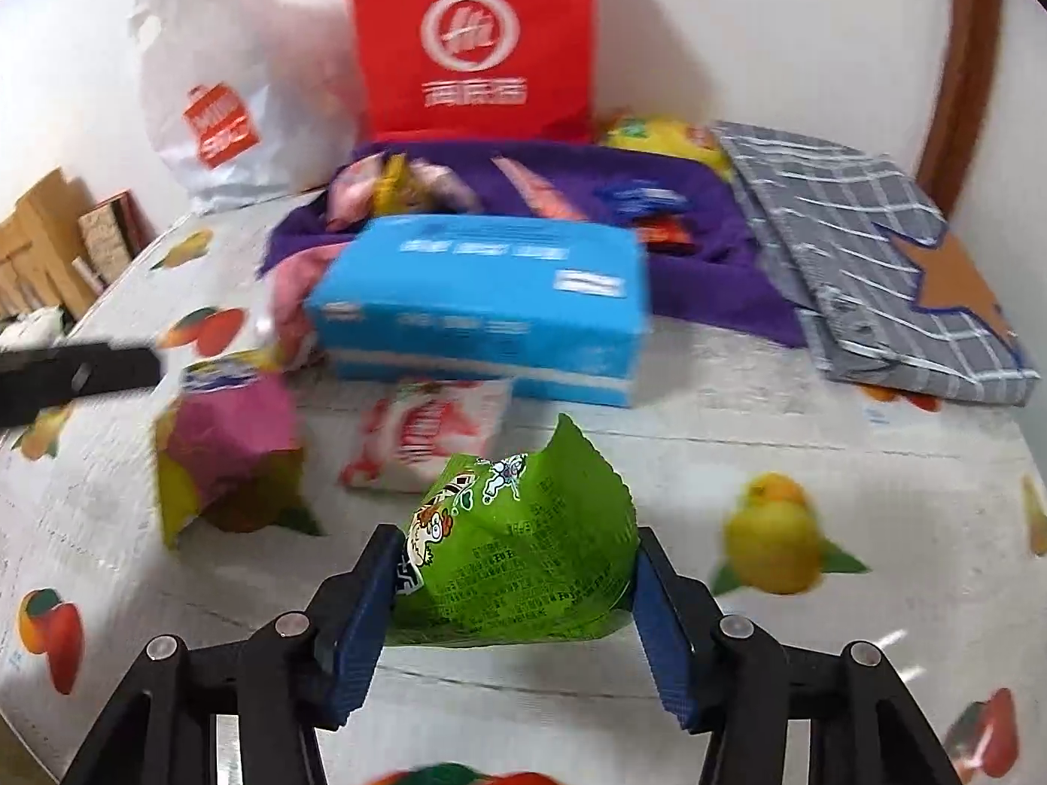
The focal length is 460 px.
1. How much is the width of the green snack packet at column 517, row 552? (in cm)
Somewhere near 5.2 centimetres.
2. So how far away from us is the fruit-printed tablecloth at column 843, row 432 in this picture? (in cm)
I'd estimate 21.0 centimetres.
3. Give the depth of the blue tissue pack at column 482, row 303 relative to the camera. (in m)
0.191 metres.
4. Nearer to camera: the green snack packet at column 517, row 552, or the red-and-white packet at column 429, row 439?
The green snack packet is closer.
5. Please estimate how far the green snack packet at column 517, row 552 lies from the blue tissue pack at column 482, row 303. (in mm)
Around 128 millimetres, point to point.
